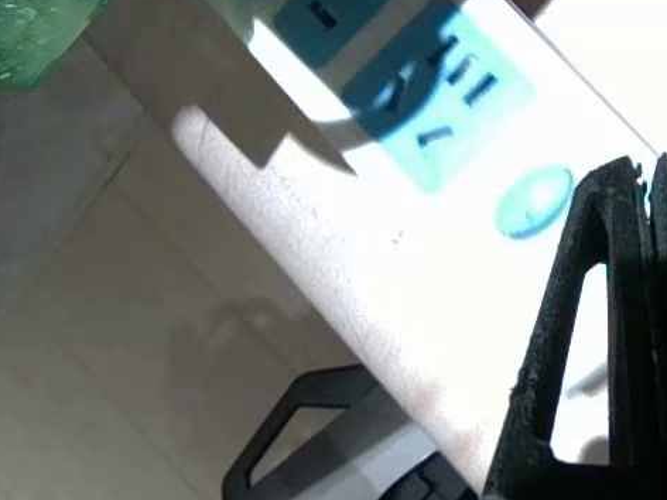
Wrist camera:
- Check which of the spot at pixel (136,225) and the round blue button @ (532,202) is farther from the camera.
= spot at pixel (136,225)
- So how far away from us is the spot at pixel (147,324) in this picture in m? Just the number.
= 1.26
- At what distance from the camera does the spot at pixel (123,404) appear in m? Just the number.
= 1.25
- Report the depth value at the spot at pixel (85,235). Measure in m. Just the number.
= 1.32
